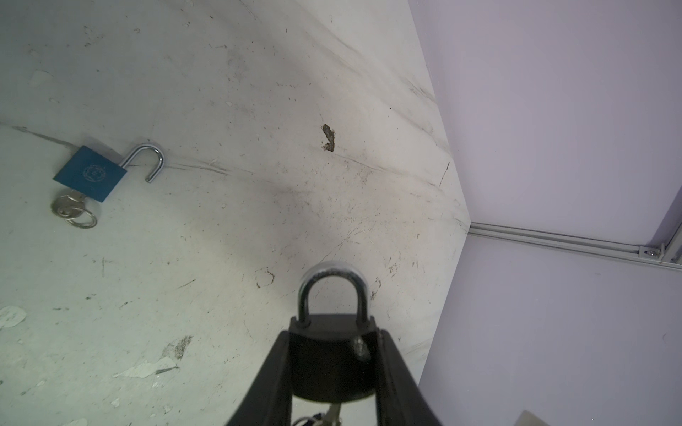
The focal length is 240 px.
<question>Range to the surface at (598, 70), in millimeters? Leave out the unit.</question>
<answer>352</answer>
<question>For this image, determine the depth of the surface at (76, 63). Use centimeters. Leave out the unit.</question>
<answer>14.6</answer>
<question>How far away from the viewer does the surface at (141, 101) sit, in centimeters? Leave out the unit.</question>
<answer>16.9</answer>
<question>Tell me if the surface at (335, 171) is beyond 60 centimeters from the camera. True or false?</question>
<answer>False.</answer>
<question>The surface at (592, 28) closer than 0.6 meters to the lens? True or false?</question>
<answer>True.</answer>
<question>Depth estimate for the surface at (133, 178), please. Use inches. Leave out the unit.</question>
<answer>6.7</answer>
